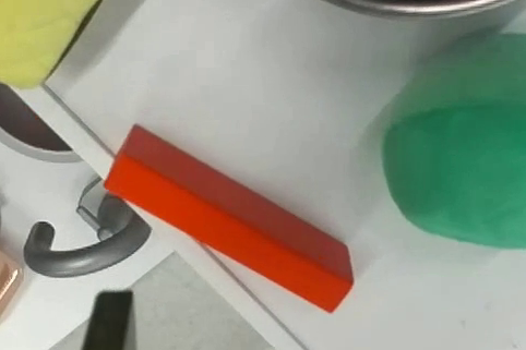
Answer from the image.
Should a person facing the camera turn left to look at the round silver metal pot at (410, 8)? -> Yes
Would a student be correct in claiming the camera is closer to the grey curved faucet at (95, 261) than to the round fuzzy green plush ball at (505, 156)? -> No
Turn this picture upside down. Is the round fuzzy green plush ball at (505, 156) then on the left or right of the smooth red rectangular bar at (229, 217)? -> Left
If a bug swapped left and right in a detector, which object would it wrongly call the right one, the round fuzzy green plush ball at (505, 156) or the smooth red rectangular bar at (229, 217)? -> The smooth red rectangular bar
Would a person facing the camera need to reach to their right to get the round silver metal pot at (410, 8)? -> No
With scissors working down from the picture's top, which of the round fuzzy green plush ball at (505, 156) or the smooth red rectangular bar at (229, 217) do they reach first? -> The round fuzzy green plush ball
